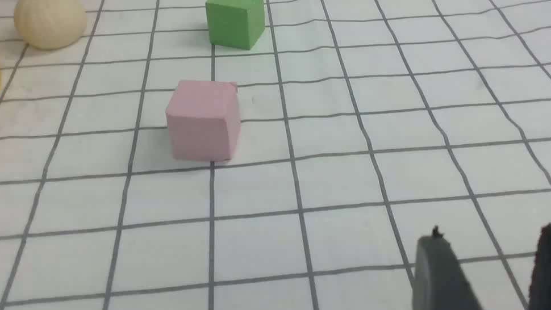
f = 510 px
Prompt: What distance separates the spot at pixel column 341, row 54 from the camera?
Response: 0.384 m

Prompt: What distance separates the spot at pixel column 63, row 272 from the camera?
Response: 0.262 m

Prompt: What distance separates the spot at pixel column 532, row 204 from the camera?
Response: 0.272 m

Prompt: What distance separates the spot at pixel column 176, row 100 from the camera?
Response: 0.299 m

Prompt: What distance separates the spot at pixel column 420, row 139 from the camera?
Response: 0.313 m

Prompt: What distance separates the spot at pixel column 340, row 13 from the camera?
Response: 0.427 m

